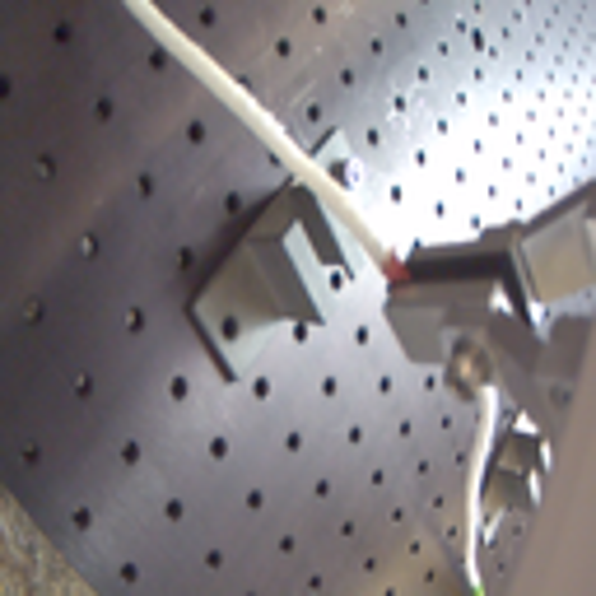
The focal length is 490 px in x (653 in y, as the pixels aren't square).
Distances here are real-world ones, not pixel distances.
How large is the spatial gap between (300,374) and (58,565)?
1.763 feet

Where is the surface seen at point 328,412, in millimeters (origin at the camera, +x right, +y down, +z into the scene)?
(11, 36, 212)

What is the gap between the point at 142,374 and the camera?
0.162 meters

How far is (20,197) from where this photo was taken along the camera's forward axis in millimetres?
135

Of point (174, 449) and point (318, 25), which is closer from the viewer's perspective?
point (174, 449)

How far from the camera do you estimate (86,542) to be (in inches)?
5.95

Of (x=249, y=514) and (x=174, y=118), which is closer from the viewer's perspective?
(x=174, y=118)

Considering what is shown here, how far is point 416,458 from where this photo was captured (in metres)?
0.249

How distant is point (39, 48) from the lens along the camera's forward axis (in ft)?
0.441

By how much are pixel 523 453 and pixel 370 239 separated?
0.238 meters

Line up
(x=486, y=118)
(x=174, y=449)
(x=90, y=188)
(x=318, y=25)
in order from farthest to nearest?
(x=486, y=118) > (x=318, y=25) > (x=174, y=449) > (x=90, y=188)

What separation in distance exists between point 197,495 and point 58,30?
0.139 meters

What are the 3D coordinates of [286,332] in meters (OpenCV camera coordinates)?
(-0.006, 0.009, 0.197)

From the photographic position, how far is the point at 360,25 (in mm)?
213

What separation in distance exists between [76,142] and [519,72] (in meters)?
0.283

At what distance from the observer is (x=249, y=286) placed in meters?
0.181

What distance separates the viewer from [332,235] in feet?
0.575

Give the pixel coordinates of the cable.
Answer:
(258, 118)
